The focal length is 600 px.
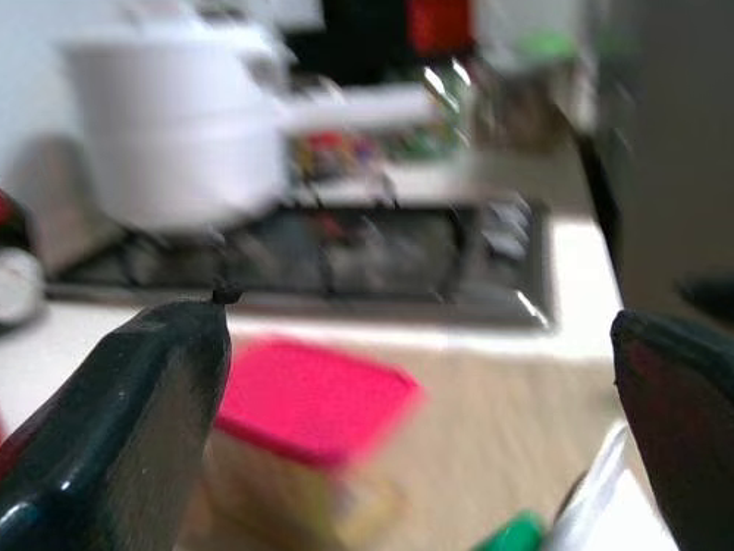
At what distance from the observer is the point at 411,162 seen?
2.904 ft

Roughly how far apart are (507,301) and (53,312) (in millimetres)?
378

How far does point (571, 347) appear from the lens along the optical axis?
15.16 inches

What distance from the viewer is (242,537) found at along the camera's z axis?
0.871 ft

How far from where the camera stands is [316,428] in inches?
9.25

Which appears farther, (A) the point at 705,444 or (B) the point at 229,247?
(B) the point at 229,247

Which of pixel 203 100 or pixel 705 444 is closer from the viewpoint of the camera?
pixel 705 444

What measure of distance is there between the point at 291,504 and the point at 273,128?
408mm

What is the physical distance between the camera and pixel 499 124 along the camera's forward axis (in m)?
0.92

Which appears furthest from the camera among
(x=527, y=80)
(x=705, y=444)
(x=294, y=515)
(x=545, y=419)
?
(x=527, y=80)

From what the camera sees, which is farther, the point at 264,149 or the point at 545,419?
the point at 264,149

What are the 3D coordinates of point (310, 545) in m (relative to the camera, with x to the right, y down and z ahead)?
(-0.024, 0.113, 0.252)

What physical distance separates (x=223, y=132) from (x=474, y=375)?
12.08 inches

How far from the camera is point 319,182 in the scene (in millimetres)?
833

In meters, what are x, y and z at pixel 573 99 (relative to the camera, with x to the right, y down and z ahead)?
(0.314, -0.268, 0.904)

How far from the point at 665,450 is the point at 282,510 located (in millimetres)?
201

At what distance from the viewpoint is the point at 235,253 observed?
0.56 meters

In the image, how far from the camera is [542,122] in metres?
0.89

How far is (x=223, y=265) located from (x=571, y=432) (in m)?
0.34

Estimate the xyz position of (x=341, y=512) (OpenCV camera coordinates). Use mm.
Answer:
(-11, 97, 245)

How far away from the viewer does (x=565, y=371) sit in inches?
14.25

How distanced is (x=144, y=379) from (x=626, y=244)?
1.977ft

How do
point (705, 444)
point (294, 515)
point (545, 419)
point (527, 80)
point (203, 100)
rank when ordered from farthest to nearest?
point (527, 80) → point (203, 100) → point (545, 419) → point (294, 515) → point (705, 444)
